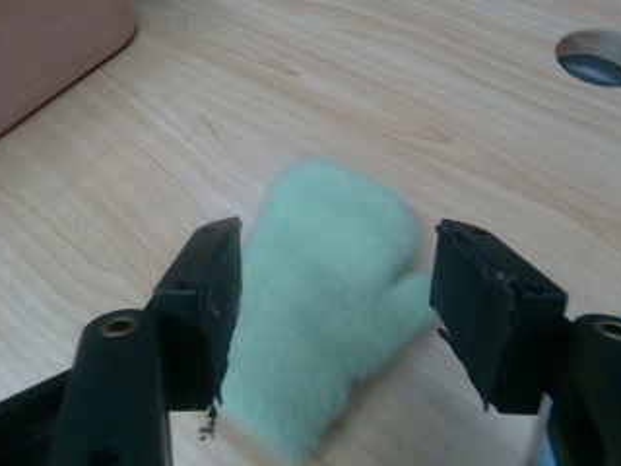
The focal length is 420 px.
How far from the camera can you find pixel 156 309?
0.07m

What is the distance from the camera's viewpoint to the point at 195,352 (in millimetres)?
74

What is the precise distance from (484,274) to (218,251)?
0.05 m

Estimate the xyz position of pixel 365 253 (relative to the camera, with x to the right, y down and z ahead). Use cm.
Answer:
(2.1, 0.8, 16.6)

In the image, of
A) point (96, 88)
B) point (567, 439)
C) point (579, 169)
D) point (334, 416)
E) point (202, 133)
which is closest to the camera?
point (567, 439)

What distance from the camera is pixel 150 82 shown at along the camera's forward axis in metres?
0.26

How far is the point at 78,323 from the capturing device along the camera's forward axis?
182 millimetres

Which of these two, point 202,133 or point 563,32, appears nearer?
point 202,133

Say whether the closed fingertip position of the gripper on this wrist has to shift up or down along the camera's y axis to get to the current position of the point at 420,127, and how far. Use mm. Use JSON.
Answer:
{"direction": "up", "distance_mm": 63}

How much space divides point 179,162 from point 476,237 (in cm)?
17.4

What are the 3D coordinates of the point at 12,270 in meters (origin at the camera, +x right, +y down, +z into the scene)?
(-0.143, 0.018, 0.196)

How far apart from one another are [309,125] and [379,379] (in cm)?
13.7

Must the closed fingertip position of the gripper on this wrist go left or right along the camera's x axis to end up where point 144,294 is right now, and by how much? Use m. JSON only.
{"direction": "left", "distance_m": 0.080}

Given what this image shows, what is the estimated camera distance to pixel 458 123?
0.745ft

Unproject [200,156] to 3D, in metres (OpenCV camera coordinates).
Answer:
(-0.059, -0.041, 0.225)

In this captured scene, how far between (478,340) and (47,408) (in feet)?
0.25

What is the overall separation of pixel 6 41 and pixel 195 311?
0.23 metres

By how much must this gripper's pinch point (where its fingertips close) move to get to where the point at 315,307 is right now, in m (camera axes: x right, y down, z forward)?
(-0.003, 0.022, 0.047)

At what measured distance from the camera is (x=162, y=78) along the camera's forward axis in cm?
25.8

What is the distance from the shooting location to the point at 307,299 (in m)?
0.16

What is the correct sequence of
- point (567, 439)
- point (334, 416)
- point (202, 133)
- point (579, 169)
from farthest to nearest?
point (202, 133), point (579, 169), point (334, 416), point (567, 439)

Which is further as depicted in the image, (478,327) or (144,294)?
(144,294)

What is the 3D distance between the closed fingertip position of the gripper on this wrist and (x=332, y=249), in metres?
0.06

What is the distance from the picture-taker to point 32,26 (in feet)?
0.71

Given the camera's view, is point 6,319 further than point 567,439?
Yes

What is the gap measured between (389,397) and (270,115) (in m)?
0.16

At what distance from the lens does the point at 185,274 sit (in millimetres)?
76
